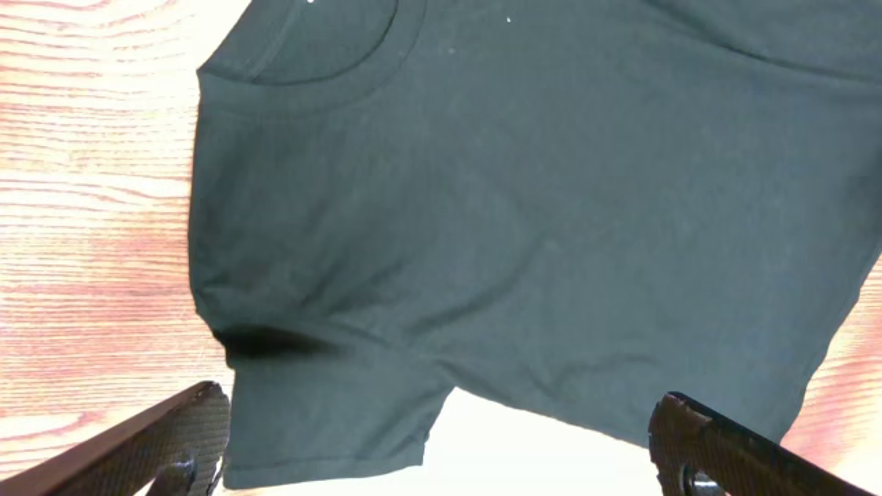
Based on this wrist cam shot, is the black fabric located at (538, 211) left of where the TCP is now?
No.

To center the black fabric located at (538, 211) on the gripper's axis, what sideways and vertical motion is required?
7.5 cm right and 5.8 cm down.

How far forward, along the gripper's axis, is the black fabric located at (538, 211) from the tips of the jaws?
Approx. 26.3 cm.

